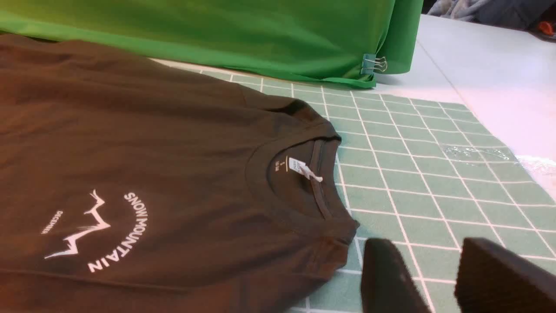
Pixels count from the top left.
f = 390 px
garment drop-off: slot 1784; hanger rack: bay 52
> Checking: how far is the shirt at (130, 143) from pixel (510, 58)?
28 in.
> For this image, determine the depth of the shirt at (130, 143).
15 in.
> Please tell me the depth of the binder clip at (373, 65) as seen from the camera.
20 in.
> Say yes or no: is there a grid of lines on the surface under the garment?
Yes, there is.
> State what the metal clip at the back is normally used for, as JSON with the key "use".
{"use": "holding sheets of paper or fabric together"}
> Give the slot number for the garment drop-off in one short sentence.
The garment drop-off is slot 1784.
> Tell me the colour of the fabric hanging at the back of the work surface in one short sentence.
The fabric at the back is green.
> Any idea how far pixel (54, 178) is from the binder clip at (373, 65)?
15 in.
